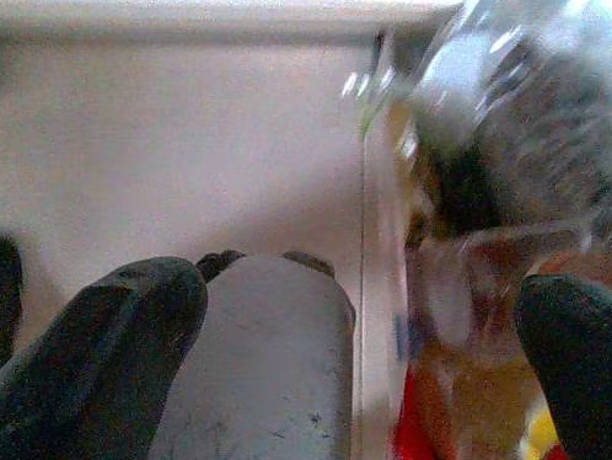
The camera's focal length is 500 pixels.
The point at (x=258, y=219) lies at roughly 58 cm from the camera.
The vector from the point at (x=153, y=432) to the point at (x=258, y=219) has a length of 50 cm.
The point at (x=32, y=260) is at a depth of 57 cm.
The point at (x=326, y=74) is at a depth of 56 cm.
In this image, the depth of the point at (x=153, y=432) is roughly 8 cm.
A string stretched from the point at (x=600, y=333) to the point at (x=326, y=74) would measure 53 cm.
